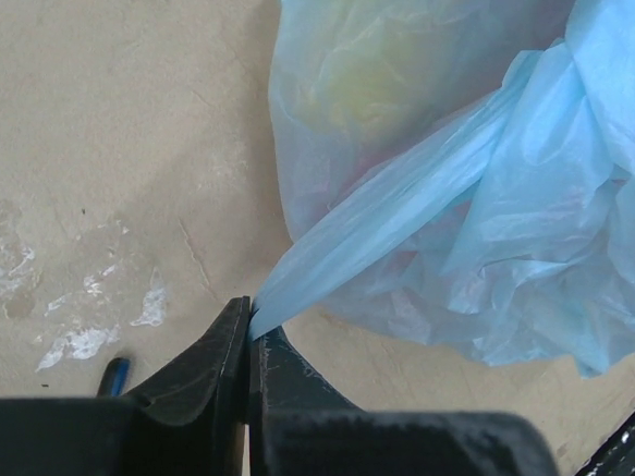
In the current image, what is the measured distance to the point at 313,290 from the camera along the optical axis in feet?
0.392

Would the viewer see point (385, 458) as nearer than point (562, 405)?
Yes

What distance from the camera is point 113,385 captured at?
0.710 feet

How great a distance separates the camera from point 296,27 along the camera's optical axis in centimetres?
23.3

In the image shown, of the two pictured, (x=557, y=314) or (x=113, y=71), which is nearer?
(x=557, y=314)

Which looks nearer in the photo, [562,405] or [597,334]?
[597,334]

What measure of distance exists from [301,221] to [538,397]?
0.180 m

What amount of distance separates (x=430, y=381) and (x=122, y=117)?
0.706 ft

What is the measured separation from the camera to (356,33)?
0.763 ft

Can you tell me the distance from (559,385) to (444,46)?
20.6 centimetres

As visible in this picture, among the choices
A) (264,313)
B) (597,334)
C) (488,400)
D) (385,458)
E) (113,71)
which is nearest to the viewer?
(385,458)

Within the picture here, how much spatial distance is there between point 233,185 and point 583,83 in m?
0.157

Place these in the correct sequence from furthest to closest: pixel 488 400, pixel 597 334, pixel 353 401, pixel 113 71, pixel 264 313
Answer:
pixel 488 400 → pixel 353 401 → pixel 113 71 → pixel 597 334 → pixel 264 313

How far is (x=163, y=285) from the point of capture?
0.744 feet

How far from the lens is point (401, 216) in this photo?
119 millimetres

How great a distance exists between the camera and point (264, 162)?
23.7cm

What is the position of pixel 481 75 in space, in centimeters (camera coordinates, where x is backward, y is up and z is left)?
(-23.1, 7.8, -7.9)

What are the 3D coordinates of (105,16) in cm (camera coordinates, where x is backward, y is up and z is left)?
(-21.3, 10.6, 10.2)

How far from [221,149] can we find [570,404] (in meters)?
0.253

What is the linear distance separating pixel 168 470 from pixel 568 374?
0.980 ft

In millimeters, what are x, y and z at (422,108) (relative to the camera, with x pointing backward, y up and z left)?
(-236, 64, -51)

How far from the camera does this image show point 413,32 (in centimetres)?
23.2

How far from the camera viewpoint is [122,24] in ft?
0.708
